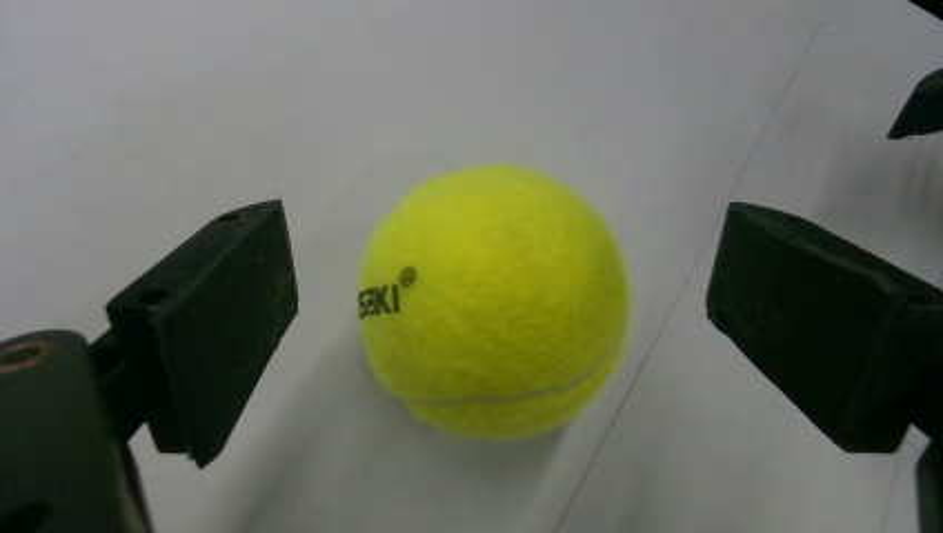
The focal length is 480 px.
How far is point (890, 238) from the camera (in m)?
0.20
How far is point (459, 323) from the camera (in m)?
0.09
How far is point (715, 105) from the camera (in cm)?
21.4
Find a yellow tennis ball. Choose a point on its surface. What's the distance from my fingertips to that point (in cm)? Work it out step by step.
Where the fingertips would meet: pixel (492, 245), depth: about 10.8 cm
Yellow tennis ball: pixel (497, 300), depth: about 9.0 cm
Forward = object depth - fingertip depth = 9.0 - 10.8 = -1.8 cm
Right of the fingertips: about 0.0 cm
Down from the fingertips: about 1.1 cm
Distance = sqrt(forward^2 + right^2 + down^2) = sqrt((-1.8)^2 + 0.0^2 + 1.1^2) = 2.1 cm
